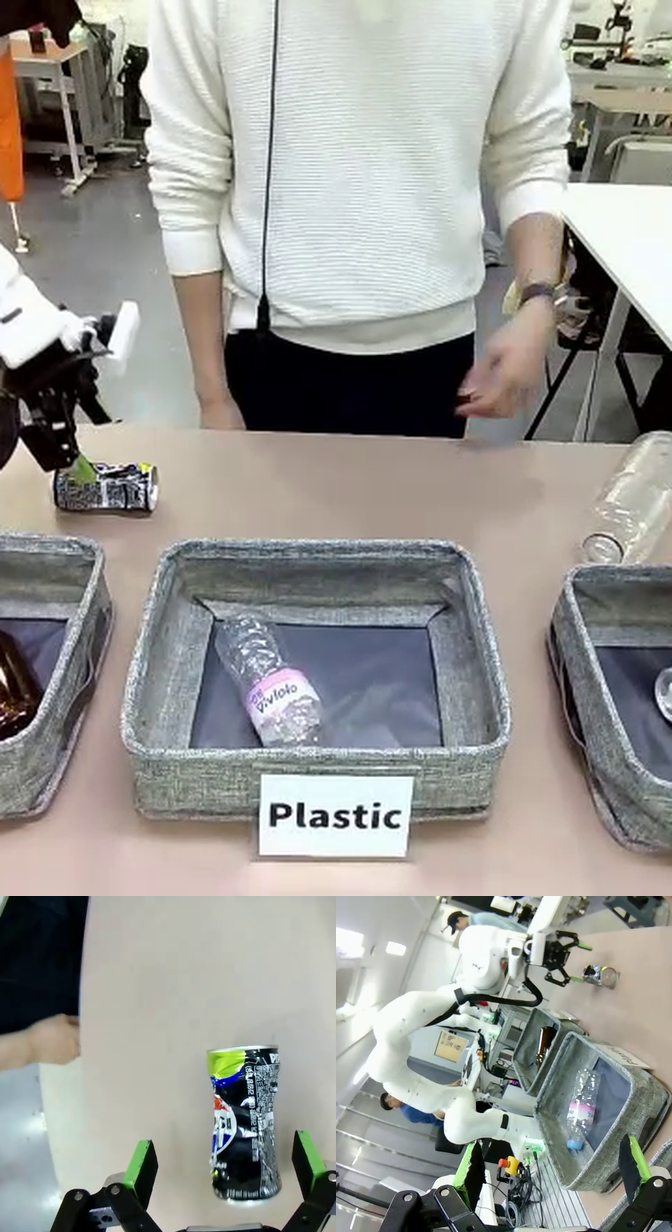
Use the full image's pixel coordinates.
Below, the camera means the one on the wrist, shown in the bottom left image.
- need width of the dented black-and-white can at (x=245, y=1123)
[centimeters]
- Something like 3.9 centimeters.
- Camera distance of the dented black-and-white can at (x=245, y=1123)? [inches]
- Roughly 5.9 inches from the viewpoint.
